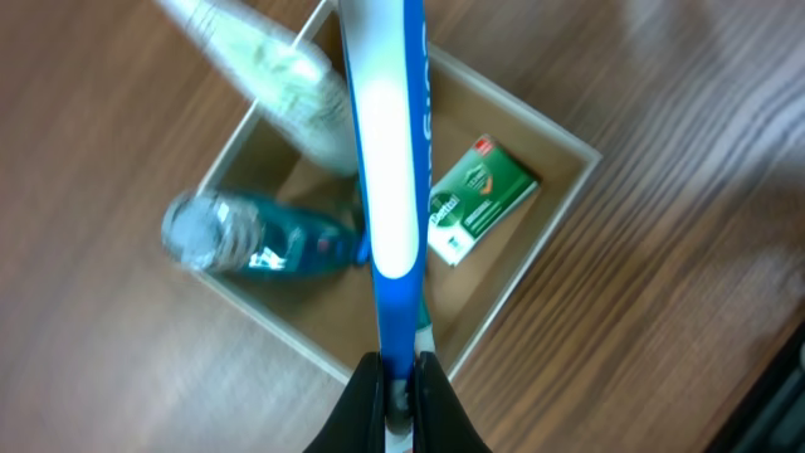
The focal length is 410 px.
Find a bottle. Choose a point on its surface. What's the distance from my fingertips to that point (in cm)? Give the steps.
Where the fingertips would meet: pixel (399, 372), depth ≈ 9.5 cm
Bottle: pixel (230, 232), depth ≈ 16.7 cm
Forward = object depth - fingertip depth = 16.7 - 9.5 = 7.2 cm
Right of the fingertips ≈ -7.0 cm
Down from the fingertips ≈ -3.2 cm
Distance = √(forward² + right² + down²) = √(7.2² + (-7.0)² + (-3.2)²) = 10.5 cm
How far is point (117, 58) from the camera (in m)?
0.36
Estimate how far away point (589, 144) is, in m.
0.32
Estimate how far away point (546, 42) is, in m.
0.33
